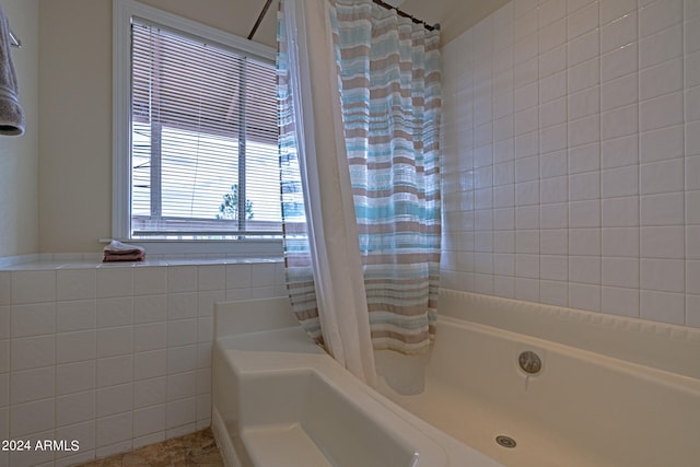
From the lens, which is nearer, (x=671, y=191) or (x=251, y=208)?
(x=671, y=191)

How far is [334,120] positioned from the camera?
3.70ft

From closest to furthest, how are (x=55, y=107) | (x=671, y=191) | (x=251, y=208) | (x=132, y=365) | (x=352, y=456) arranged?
1. (x=352, y=456)
2. (x=671, y=191)
3. (x=132, y=365)
4. (x=55, y=107)
5. (x=251, y=208)

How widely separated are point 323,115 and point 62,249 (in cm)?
131

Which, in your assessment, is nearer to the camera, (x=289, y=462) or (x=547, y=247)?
(x=289, y=462)

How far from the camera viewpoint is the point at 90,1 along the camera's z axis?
4.69 feet

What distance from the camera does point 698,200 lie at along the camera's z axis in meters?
0.90

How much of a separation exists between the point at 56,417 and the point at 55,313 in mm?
350

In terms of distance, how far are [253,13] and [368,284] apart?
5.26 ft

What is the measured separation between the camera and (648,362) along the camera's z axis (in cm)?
98

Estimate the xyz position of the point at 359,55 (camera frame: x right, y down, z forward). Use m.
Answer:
(0.04, -0.78, 1.34)

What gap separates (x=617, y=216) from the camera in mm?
1062

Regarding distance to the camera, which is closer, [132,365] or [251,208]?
[132,365]

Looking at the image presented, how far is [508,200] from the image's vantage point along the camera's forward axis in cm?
138

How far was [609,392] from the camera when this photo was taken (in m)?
1.01

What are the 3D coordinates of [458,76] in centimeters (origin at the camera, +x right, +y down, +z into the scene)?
(57, -83, 161)

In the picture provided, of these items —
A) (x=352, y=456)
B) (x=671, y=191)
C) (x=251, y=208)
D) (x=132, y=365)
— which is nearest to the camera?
(x=352, y=456)

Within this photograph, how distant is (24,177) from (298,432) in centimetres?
144

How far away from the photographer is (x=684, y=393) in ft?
2.87

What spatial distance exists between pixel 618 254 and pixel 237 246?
1743 millimetres

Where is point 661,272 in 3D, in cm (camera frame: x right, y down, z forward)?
(99, 13, 98)

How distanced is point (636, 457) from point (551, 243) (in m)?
0.71

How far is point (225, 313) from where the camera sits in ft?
4.25
